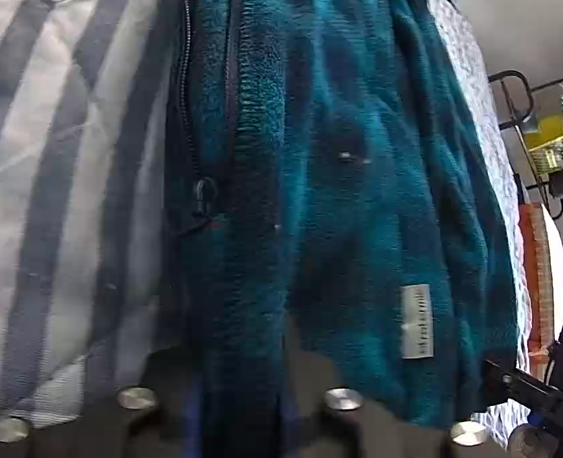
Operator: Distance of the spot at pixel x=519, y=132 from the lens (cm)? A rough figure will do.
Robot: Around 204 centimetres.
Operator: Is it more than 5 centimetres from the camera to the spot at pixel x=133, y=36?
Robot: yes
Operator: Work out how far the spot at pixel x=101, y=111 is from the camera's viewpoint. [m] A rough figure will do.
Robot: Close to 0.11 metres.
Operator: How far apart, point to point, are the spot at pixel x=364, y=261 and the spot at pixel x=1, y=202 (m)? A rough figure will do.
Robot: Estimated: 0.12 metres.
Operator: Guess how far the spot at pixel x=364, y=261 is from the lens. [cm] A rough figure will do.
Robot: Roughly 15 centimetres from the viewpoint.
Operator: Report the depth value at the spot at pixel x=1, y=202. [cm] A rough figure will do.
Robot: I'd say 8 centimetres.
